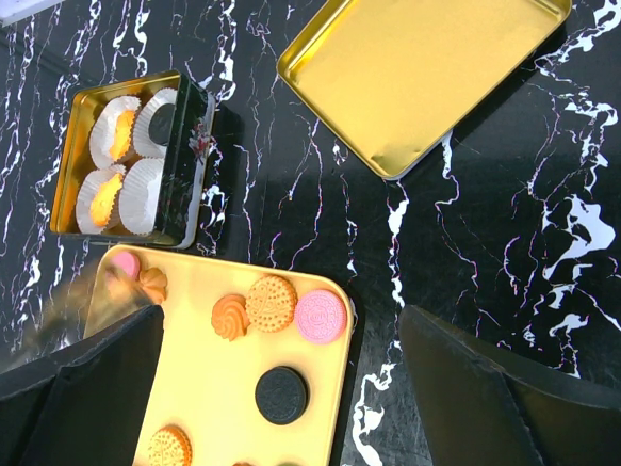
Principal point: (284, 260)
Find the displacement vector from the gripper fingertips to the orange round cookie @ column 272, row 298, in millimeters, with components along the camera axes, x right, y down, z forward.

(-9, 12, 207)

